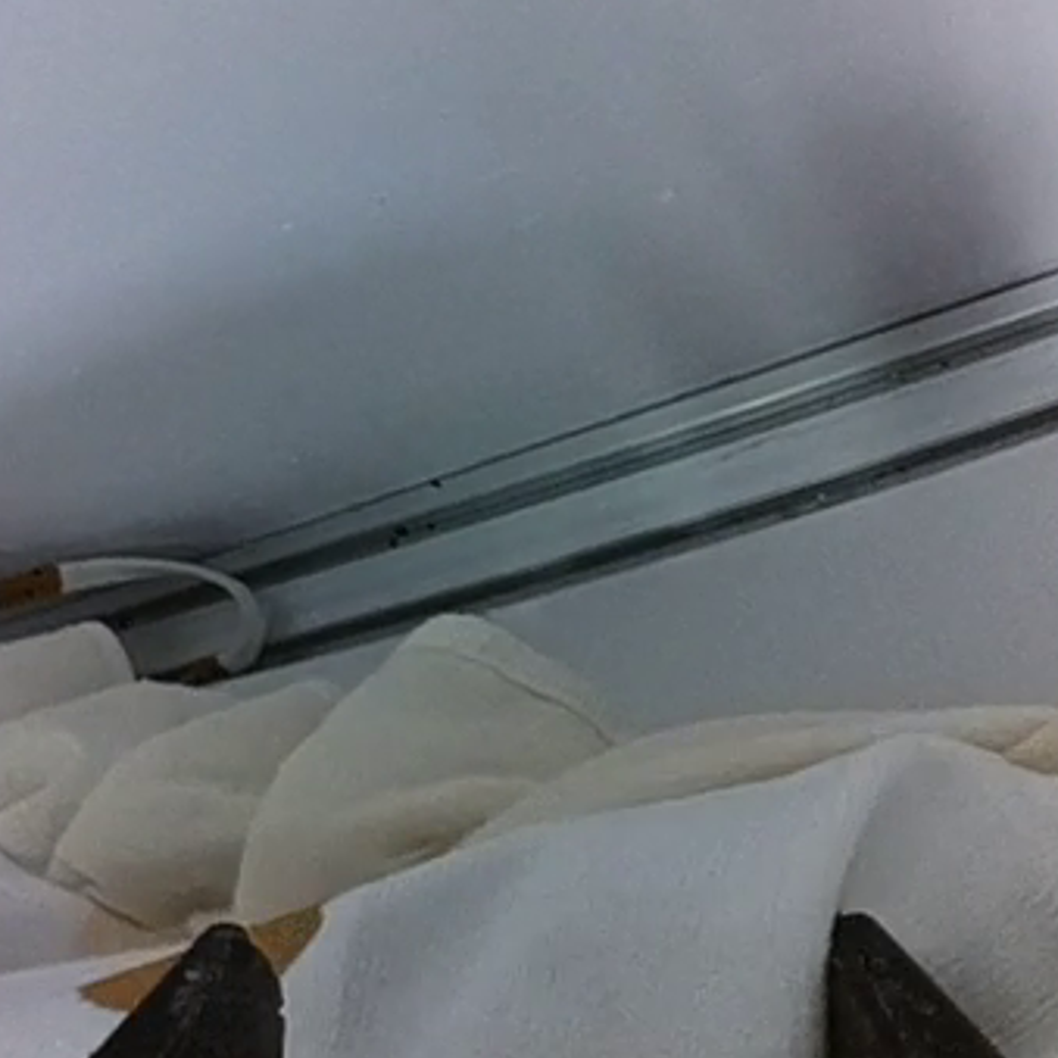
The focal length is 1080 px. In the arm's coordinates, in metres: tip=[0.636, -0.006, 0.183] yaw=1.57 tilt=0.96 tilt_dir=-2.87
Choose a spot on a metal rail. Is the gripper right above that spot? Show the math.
Metal rail: pixel (744, 482)
Where the gripper would land: (553, 972)
Offset right in the picture ≈ -0.008 m, ignoring height (the point only appears right of the landing spot because of the viewpoint)
Offset up in the picture ≈ 0.128 m
Picture right, in the arm's axes = (cos(yaw), sin(yaw)) = (cos(1.57), sin(1.57)) = (0.001, 1.000)
Picture up, in the arm's axes = (-sin(yaw), cos(yaw)) = (-1.000, 0.001)
Move = offset right × picture right + offset up × picture up = -0.008 × (0.001, 1.000) + 0.128 × (-1.000, 0.001) = (-0.128, -0.008) m
Goal = tip + move = (0.636, -0.006) + (-0.128, -0.008) = (0.508, -0.014) m
Distance to move = √((-0.128)² + (-0.008)²) = 0.128 m
Lined up (within 0.02 m)? 0.128 ≥ 0.02, so no
